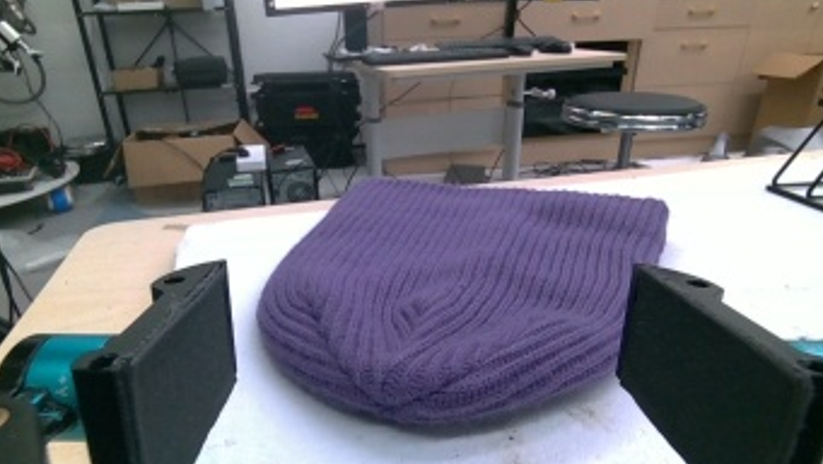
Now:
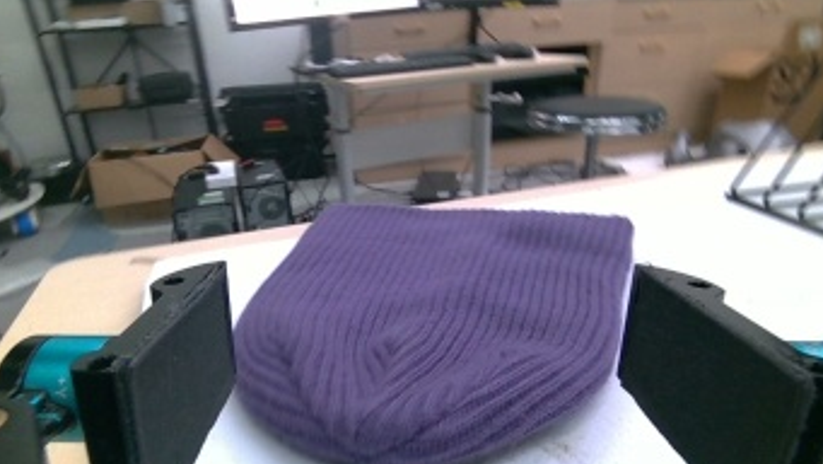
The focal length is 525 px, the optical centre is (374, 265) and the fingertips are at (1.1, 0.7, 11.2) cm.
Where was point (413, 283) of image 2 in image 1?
[442, 253]
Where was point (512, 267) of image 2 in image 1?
[543, 242]
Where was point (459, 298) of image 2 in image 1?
[488, 267]
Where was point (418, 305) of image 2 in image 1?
[447, 272]
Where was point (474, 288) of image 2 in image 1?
[503, 259]
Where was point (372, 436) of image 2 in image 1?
[399, 386]
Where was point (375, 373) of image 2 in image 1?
[402, 330]
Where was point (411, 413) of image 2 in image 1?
[437, 366]
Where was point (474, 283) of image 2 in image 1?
[503, 255]
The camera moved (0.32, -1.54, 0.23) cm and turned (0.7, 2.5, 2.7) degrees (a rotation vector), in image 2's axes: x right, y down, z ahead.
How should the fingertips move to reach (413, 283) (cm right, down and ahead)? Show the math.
Match in image 1: (442, 253)
Lens distortion: small
Corrected for the turn = (442, 253) rotated by (-0.7, -2.5, -2.7) degrees = (418, 257)
Parallax in y = 257 - 283 = -26 px
Pixels from centre = 257 - 265 = -8 px
Depth = (focal length * move down - pixels from centre * move ahead) / parallax = (525 * (-1.54) - (-8) * 0.23) / (-26) = (-808.5 - (-1.84)) / (-26) = -806.66 / (-26) = 31.0 cm
Right of the camera = (x - centre x) * depth / focal length = (413 - 374) * 31.0 / 525 = 2.3 cm
Down from the camera = (y - centre y) * depth / focal length = (283 - 265) * 31.0 / 525 = 1.1 cm
Offset = (right, down, depth) - fingertips = (2.3, 1.1, 31.0) - (1.1, 0.7, 11.2) = (1.2, 0.4, 19.8) cm
If I closed now, would that point be between the fingertips? no
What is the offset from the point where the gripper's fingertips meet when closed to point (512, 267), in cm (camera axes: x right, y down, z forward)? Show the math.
Match in image 1: (543, 242)
Lens distortion: small
Corrected for the turn = (543, 242) rotated by (-0.7, -2.5, -2.7) degrees = (517, 241)
Parallax in y = 241 - 267 = -26 px
Pixels from centre = 241 - 265 = -24 px
Depth = (focal length * move down - pixels from centre * move ahead) / parallax = (525 * (-1.54) - (-24) * 0.23) / (-26) = (-808.5 - (-5.52)) / (-26) = -802.98 / (-26) = 30.9 cm
Right of the camera = (x - centre x) * depth / focal length = (512 - 374) * 30.9 / 525 = 8.1 cm
Down from the camera = (y - centre y) * depth / focal length = (267 - 265) * 30.9 / 525 = 0.1 cm
Offset = (right, down, depth) - fingertips = (8.1, 0.1, 30.9) - (1.1, 0.7, 11.2) = (7.0, -0.6, 19.7) cm
If I closed now, would that point be between the fingertips? no
